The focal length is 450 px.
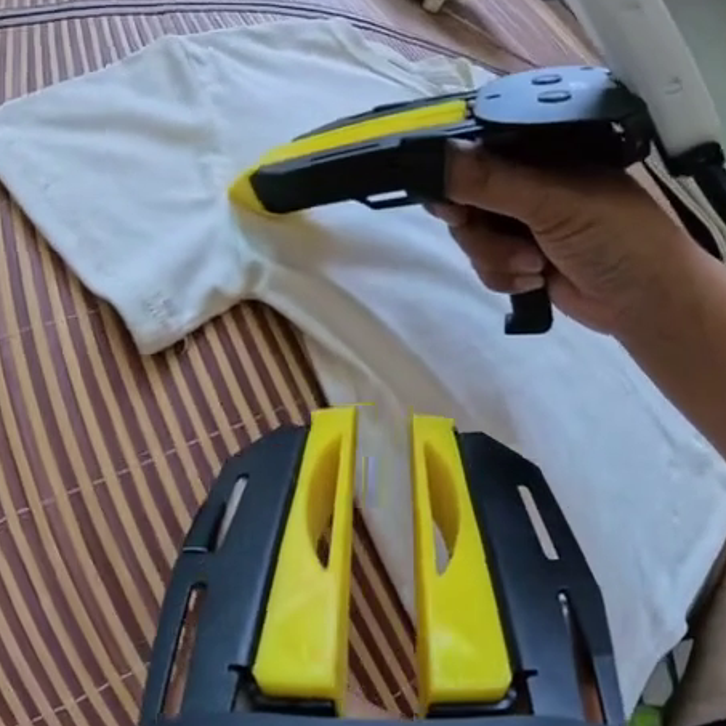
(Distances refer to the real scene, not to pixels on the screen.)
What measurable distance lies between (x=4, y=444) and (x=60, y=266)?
0.106 meters

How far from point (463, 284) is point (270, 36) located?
31.3 cm

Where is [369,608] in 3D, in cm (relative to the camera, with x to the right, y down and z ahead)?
(0.3, 13.7, 23.1)

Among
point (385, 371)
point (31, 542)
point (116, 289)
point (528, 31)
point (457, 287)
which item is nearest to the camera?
point (31, 542)

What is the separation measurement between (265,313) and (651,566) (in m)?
0.451

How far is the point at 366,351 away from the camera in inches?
11.48

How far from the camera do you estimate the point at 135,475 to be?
8.01 inches

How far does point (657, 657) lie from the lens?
33.6 centimetres

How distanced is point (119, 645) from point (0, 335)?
0.548 feet

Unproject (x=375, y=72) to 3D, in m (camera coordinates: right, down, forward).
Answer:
(0.013, -0.310, 0.434)

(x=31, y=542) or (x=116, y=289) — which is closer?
(x=31, y=542)

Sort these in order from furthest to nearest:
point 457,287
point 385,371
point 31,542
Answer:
point 457,287 > point 385,371 > point 31,542

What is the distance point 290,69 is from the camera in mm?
377

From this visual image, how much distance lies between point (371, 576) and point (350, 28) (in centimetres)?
53.4

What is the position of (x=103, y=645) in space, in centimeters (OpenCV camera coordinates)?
(-12.1, 12.5, 16.1)

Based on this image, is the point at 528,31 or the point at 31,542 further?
the point at 528,31

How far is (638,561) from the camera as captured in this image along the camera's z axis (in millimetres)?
378

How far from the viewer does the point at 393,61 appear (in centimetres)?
45.9

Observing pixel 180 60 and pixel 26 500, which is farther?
pixel 180 60

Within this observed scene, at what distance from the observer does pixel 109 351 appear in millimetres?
222

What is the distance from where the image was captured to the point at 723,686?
17.28 inches

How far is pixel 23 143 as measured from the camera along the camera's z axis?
0.773 feet

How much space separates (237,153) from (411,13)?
58.2cm
